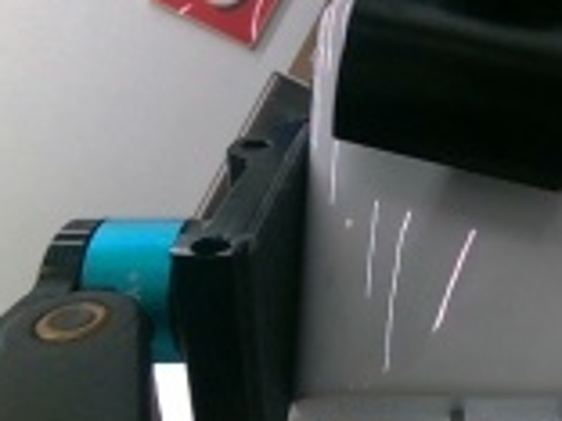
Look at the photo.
the point at (x=12, y=372) distance from viewpoint = 0.069 metres.
the point at (x=117, y=275) distance from viewpoint = 0.086 metres.
the point at (x=106, y=192) distance from viewpoint = 3.401 metres.
the point at (x=178, y=196) distance from viewpoint = 3.398 metres.
the point at (x=347, y=296) distance from viewpoint = 0.087 metres.
the point at (x=109, y=167) distance from viewpoint = 3.423 metres.
